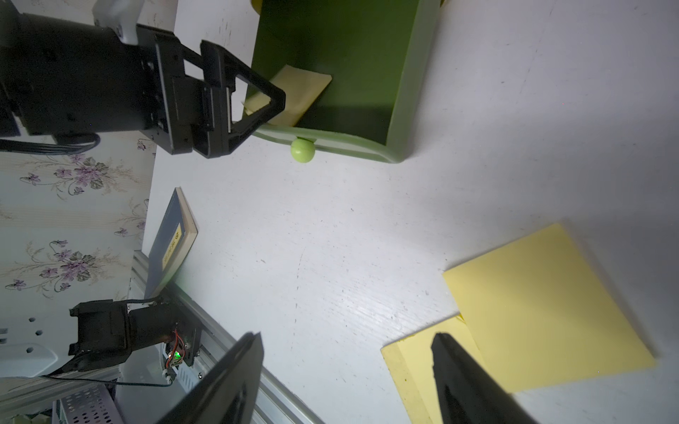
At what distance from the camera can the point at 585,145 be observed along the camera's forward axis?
0.144 m

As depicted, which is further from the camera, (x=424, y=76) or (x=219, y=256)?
(x=219, y=256)

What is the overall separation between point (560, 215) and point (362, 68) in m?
0.199

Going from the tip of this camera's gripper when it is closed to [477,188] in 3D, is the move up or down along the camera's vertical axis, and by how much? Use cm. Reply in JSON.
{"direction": "up", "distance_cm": 6.6}

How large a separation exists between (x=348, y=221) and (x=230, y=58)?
157 millimetres

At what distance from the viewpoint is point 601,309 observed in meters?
0.133

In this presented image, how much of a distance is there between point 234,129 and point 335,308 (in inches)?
7.06

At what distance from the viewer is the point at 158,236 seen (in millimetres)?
514

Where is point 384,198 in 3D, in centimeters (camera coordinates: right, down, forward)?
(4.0, -1.1, 21.9)

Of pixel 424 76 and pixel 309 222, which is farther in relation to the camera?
pixel 309 222

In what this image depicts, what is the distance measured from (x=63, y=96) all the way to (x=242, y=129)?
0.096 meters

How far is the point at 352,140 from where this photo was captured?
16.2 cm

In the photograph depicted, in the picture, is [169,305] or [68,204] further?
[68,204]

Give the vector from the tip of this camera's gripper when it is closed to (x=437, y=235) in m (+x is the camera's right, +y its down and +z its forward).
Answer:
(0.076, -0.032, 0.095)

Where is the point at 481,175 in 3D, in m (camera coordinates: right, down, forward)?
(0.103, -0.024, 0.175)

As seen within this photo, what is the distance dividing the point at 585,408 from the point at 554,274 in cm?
7.1

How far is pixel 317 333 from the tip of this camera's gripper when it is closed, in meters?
0.175

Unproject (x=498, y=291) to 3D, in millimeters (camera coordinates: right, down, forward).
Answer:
(106, 50, 159)

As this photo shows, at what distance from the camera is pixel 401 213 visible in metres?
0.209

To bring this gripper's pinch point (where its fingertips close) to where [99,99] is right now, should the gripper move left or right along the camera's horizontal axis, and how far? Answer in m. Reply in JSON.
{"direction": "left", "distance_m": 0.148}

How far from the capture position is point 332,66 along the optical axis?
261mm

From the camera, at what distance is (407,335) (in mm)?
199

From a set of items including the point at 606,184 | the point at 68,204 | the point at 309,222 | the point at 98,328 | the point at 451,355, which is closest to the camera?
the point at 451,355

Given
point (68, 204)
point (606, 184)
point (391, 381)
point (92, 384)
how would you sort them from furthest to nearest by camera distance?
point (92, 384), point (68, 204), point (391, 381), point (606, 184)

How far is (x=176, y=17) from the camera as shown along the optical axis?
0.623 m

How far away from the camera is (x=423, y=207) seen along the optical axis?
198 millimetres
